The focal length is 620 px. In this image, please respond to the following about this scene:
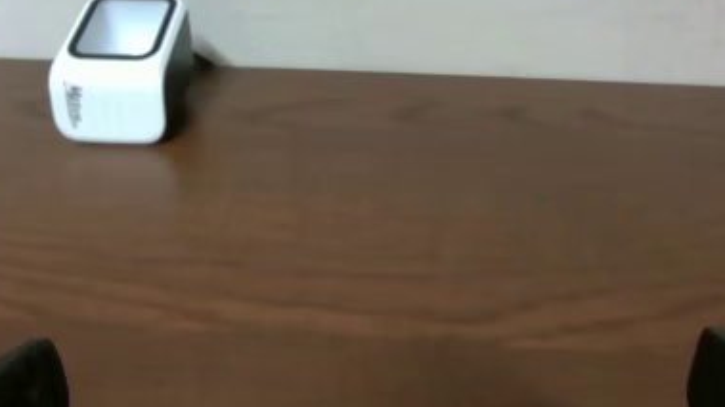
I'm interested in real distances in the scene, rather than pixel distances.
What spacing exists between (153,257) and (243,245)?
0.053m

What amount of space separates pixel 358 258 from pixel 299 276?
0.037 metres

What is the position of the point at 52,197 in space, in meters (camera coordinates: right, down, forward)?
(-0.210, -0.004, 0.422)

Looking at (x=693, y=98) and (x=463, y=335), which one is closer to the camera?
(x=463, y=335)

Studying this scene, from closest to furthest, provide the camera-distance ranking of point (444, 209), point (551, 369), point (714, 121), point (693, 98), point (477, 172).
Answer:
point (551, 369) < point (444, 209) < point (477, 172) < point (714, 121) < point (693, 98)

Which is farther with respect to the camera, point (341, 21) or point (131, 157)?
point (341, 21)

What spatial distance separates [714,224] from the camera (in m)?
0.406

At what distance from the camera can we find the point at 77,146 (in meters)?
0.479

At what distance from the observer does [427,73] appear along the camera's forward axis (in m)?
0.602

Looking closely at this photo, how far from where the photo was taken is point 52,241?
383mm

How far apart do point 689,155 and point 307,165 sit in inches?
11.71

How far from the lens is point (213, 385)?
29.7 centimetres

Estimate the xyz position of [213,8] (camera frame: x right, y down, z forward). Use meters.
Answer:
(-0.141, -0.185, 0.579)

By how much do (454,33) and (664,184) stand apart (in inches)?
9.36

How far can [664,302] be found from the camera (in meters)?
0.344

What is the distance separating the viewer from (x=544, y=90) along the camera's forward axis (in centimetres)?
57.4

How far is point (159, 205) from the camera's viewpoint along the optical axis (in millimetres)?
415

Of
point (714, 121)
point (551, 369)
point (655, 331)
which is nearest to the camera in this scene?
point (551, 369)

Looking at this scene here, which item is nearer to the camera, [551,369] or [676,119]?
[551,369]

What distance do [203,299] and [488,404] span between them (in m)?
0.159

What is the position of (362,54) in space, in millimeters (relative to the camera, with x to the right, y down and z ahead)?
(0, -145, 596)

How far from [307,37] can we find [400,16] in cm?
9.2

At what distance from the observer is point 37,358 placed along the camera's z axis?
0.090 m
